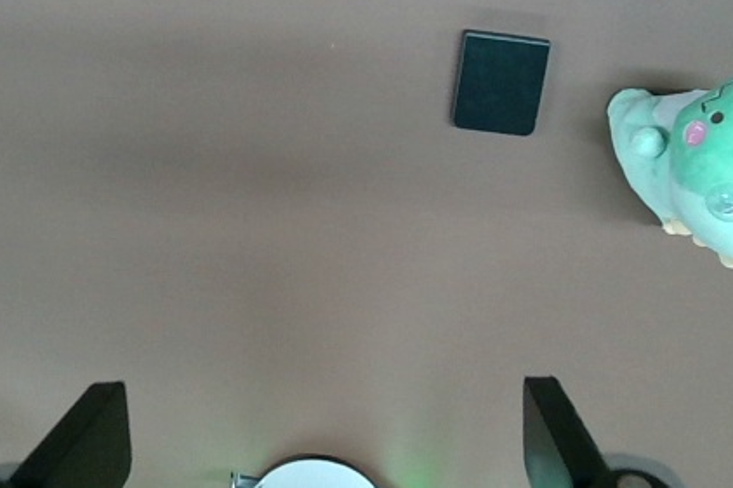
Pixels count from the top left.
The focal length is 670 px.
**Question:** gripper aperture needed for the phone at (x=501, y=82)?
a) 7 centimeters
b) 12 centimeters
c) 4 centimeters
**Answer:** a) 7 centimeters

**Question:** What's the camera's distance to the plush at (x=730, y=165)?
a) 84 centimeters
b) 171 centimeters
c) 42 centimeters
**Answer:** c) 42 centimeters

